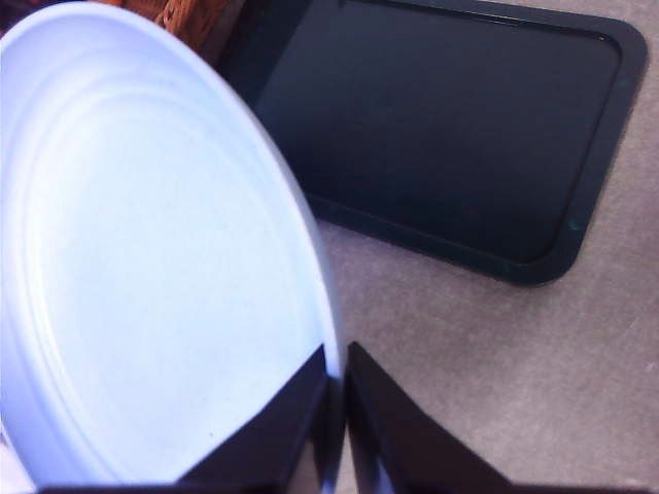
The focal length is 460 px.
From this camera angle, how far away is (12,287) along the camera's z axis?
0.214 meters

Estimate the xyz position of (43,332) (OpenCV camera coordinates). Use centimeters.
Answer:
(-13.4, 4.0, 21.2)

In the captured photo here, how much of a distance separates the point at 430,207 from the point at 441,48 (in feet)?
0.347

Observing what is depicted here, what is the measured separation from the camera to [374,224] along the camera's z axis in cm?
28.5

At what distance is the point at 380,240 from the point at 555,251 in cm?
9.7

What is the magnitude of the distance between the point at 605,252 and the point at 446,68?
145mm

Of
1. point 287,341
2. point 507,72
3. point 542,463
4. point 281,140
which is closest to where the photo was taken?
point 287,341

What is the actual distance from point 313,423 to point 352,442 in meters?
0.028

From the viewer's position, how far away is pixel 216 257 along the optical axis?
15.8cm

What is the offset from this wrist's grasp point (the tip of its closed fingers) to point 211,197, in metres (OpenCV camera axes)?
(-0.043, -0.046, 0.030)

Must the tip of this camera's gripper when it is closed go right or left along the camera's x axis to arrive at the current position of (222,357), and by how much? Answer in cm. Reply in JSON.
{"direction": "left", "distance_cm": 4.1}

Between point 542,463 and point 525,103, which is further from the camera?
point 525,103

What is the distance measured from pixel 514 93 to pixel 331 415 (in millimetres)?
243

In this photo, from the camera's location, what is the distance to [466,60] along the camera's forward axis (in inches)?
11.47

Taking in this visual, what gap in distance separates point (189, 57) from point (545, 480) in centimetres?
24.6

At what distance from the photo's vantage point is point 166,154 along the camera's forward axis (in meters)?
0.160

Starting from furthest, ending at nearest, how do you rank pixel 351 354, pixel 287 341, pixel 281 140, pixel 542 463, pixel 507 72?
pixel 281 140, pixel 507 72, pixel 542 463, pixel 287 341, pixel 351 354

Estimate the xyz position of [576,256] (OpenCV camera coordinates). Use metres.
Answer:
(0.127, 0.006, 0.248)

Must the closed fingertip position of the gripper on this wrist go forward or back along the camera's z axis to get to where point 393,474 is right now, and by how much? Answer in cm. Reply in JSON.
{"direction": "back", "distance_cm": 5.6}

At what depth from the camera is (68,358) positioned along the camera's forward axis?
20.7 cm

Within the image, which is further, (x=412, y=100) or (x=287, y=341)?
(x=412, y=100)

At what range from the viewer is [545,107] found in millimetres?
271

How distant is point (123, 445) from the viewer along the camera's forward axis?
19.3 centimetres

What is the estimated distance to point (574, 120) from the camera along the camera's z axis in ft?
0.866

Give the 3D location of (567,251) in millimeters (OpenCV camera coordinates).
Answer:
(123, 3, 249)

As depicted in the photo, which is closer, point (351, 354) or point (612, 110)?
point (351, 354)

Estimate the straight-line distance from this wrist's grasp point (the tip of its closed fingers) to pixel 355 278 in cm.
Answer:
16.2
